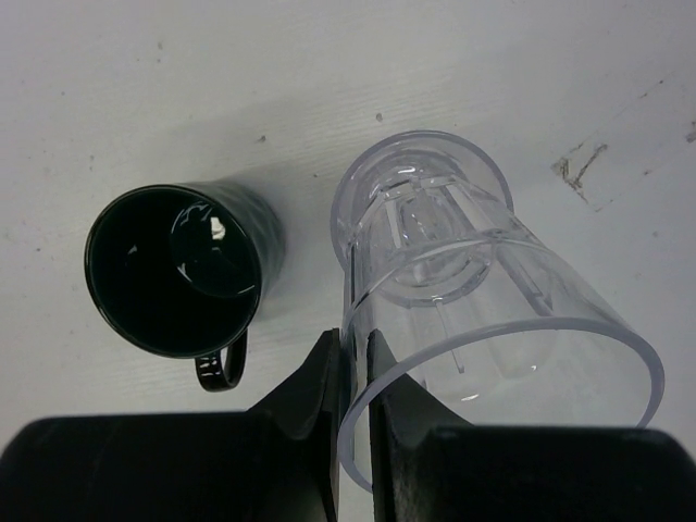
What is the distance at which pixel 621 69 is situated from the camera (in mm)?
260

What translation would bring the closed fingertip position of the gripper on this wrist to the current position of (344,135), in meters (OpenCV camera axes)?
(-0.007, -0.102, 0.124)

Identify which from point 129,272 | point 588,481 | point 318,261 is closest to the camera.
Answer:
point 588,481

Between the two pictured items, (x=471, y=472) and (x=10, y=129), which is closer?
(x=471, y=472)

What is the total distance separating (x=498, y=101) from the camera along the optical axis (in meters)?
0.266

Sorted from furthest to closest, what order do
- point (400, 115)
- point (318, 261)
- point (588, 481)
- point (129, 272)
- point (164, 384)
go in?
point (164, 384) > point (318, 261) > point (400, 115) > point (129, 272) > point (588, 481)

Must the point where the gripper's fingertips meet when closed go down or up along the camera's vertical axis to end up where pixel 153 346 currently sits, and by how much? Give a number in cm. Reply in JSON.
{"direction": "down", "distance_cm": 2.3}

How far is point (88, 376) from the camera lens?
324 millimetres

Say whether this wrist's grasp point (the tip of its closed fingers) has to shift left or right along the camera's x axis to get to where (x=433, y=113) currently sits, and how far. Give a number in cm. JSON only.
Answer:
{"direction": "right", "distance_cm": 5.0}

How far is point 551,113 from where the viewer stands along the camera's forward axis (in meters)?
0.267

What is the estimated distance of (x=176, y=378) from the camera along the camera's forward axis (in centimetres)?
32.3

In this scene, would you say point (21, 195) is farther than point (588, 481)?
Yes

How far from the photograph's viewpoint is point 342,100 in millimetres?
268

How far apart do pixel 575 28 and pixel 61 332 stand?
405 mm

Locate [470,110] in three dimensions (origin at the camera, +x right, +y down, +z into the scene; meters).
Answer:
(0.071, -0.099, 0.268)

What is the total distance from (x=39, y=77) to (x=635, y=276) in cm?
41.6

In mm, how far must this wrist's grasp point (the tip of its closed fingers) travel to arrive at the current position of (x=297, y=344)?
173

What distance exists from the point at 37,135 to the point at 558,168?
34.1 centimetres

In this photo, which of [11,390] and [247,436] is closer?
[247,436]

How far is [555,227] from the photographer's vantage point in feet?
0.939

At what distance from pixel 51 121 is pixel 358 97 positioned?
0.656 ft

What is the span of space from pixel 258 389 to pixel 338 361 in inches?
9.24

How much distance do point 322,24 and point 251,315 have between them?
179 millimetres

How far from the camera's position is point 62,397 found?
330mm

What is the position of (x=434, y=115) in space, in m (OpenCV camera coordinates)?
(0.049, -0.096, 0.269)

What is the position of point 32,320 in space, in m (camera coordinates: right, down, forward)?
(-0.240, 0.039, 0.313)

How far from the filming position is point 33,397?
0.331 metres
